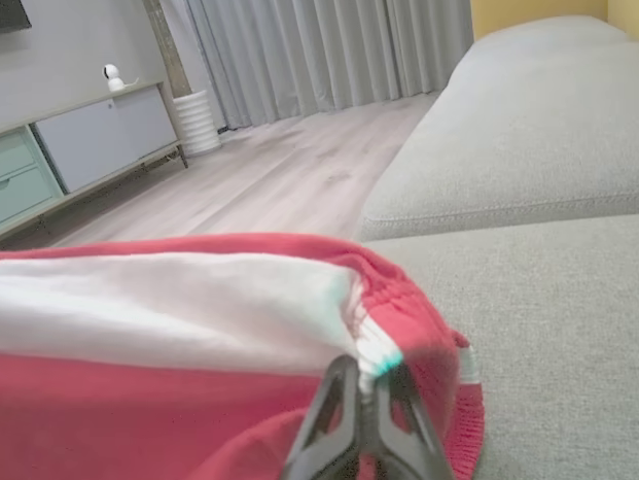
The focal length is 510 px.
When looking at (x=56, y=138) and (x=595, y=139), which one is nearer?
(x=595, y=139)

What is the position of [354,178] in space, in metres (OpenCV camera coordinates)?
(0.145, -0.243, 2.126)

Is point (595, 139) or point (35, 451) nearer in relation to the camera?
point (35, 451)

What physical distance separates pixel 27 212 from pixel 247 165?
1.112m

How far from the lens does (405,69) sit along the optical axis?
12.295ft

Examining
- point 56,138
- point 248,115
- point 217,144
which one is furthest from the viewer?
point 248,115

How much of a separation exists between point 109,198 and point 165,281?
122.94 inches

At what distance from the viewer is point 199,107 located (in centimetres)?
351.2

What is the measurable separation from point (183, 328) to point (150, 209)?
2.522 meters

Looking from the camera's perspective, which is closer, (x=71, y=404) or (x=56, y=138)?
(x=71, y=404)

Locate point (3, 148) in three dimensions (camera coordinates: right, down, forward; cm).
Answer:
(-127.3, -35.7, 221.9)

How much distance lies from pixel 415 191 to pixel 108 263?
0.568 meters

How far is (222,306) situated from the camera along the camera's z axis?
11.4 cm

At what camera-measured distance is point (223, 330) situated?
11.5 cm

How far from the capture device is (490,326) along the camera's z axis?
0.917 feet

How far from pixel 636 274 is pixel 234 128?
4271 millimetres

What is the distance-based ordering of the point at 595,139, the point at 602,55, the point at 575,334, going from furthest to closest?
the point at 602,55 > the point at 595,139 > the point at 575,334

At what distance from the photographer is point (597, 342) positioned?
0.243m

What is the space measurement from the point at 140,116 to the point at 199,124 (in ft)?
1.990

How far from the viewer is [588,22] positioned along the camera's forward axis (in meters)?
2.035

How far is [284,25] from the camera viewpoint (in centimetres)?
394.3

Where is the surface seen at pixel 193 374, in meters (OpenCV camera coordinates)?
(-0.030, 0.031, 0.118)

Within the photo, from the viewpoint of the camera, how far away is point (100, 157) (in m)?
2.666
